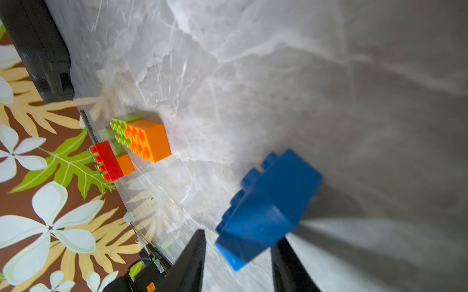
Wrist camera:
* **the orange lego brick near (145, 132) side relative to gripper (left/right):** left
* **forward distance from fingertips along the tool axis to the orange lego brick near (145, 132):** 7.5 cm
